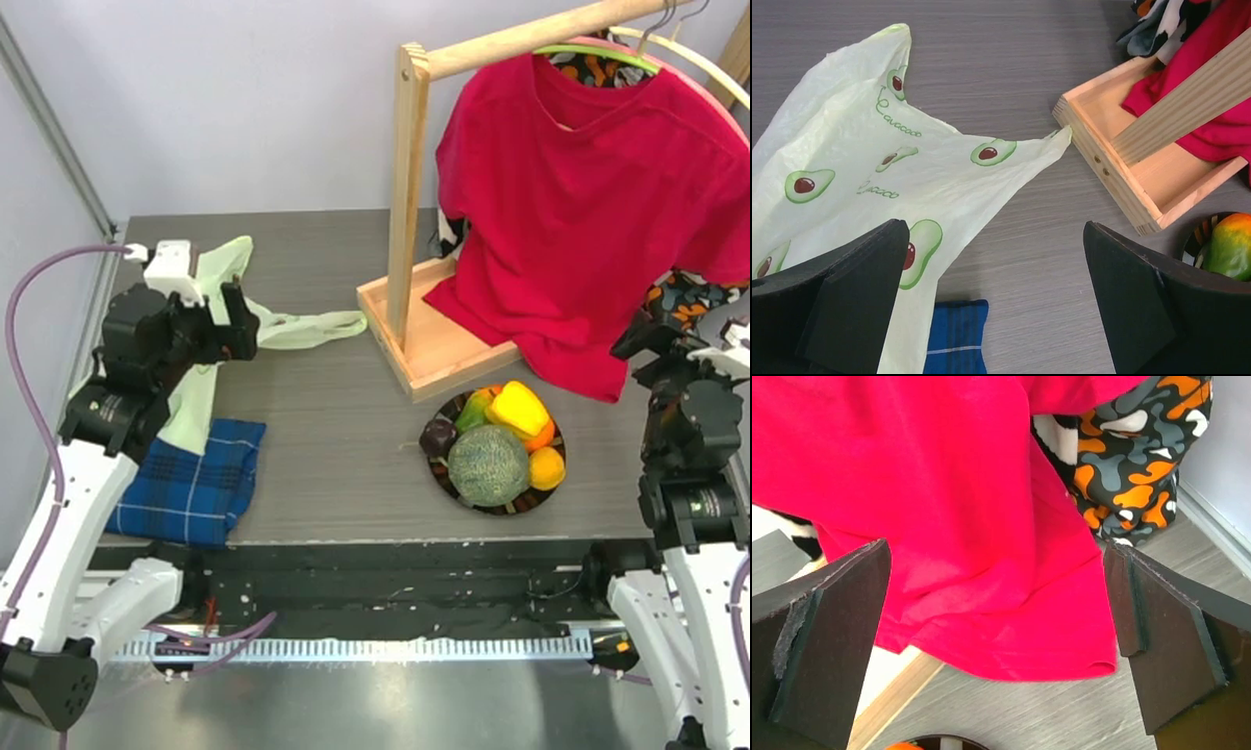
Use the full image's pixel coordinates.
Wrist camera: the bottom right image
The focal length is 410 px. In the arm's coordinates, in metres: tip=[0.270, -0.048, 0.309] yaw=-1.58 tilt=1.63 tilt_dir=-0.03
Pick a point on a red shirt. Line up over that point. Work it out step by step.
Red shirt: at (996, 553)
Spot straight below the gripper: (1107, 746)
Offset right in the picture: about -0.073 m
Offset up in the picture: about 0.160 m
Picture right, in the arm's axes = (cos(yaw), sin(yaw)) = (cos(-1.58), sin(-1.58)) = (-0.009, -1.000)
Picture up, in the arm's axes = (-sin(yaw), cos(yaw)) = (1.000, -0.009)
Move = offset right * picture right + offset up * picture up = -0.073 * (-0.009, -1.000) + 0.160 * (1.000, -0.009) = (0.161, 0.072) m
Goal = tip + move = (0.270, -0.048) + (0.161, 0.072) = (0.431, 0.024) m
Distance to move = sqrt(0.161^2 + 0.072^2) = 0.176 m
Already lined up (within 0.02 m)? 0.176 >= 0.02, so no
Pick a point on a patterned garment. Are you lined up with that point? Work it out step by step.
Patterned garment: at (1138, 454)
Spot straight below the gripper: (1107, 746)
Offset right in the picture: about 0.087 m
Offset up in the picture: about 0.235 m
Picture right, in the arm's axes = (cos(yaw), sin(yaw)) = (cos(-1.58), sin(-1.58)) = (-0.009, -1.000)
Picture up, in the arm's axes = (-sin(yaw), cos(yaw)) = (1.000, -0.009)
Move = offset right * picture right + offset up * picture up = 0.087 * (-0.009, -1.000) + 0.235 * (1.000, -0.009) = (0.234, -0.089) m
Goal = tip + move = (0.270, -0.048) + (0.234, -0.089) = (0.504, -0.137) m
Distance to move = sqrt(0.234^2 + (-0.089)^2) = 0.250 m
Lined up (within 0.02 m)? 0.250 >= 0.02, so no
